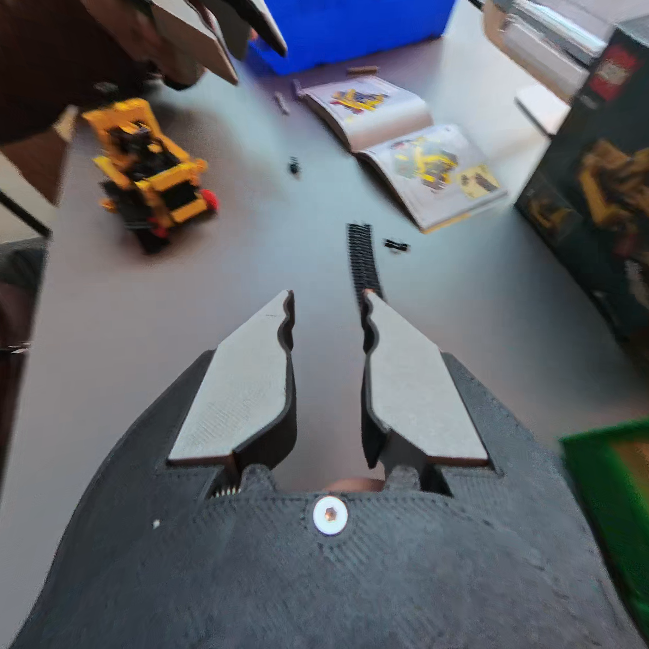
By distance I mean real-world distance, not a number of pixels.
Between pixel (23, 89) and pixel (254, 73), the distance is 23 centimetres.
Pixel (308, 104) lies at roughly 32 centimetres from the camera.
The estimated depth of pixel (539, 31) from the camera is 24 centimetres.
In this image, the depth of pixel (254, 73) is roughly 35 centimetres.
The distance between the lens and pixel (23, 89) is 28 centimetres.
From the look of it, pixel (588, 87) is 17 centimetres from the camera.
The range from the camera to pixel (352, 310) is 21 centimetres.
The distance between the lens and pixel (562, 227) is 21 centimetres.
